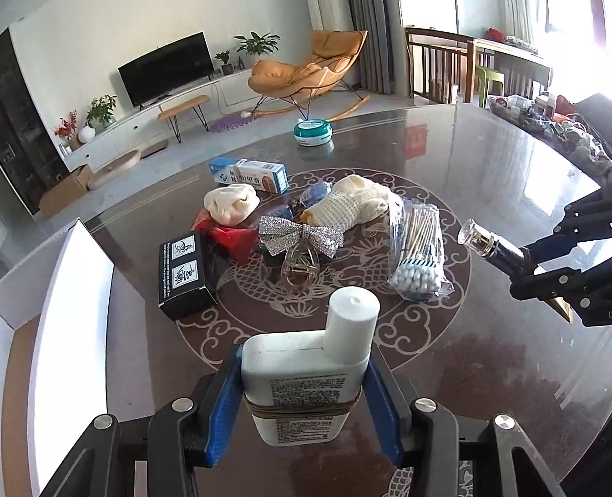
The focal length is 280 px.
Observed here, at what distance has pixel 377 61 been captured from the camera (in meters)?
2.19

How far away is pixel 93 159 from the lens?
2106 mm

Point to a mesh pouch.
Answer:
(349, 206)

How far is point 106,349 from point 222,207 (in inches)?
9.74

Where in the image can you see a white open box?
(67, 329)

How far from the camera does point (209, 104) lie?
90.53 inches

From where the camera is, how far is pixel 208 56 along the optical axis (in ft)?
7.01

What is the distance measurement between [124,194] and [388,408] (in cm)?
222.2

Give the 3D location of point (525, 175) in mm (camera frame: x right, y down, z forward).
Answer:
(421, -152, 382)

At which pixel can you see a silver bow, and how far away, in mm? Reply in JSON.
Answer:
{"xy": [297, 234], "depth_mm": 275}

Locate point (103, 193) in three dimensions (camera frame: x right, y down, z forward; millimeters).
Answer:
(-1780, -535, 1873)

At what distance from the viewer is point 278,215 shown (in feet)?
1.10

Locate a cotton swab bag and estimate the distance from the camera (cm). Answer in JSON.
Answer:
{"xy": [417, 251], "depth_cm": 26.3}

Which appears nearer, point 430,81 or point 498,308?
point 498,308

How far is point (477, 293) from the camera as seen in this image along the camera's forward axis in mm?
245

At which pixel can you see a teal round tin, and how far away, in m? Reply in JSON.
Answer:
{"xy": [314, 132], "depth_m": 0.502}

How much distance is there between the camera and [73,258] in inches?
10.08

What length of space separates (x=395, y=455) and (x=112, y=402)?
31.1cm

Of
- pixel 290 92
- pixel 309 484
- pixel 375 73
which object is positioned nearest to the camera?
pixel 309 484

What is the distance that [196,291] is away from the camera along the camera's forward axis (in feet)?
0.88

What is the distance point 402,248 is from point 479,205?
178 mm

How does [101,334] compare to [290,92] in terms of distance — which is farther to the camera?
[290,92]

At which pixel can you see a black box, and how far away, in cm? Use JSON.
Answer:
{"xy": [183, 274], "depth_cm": 28.1}
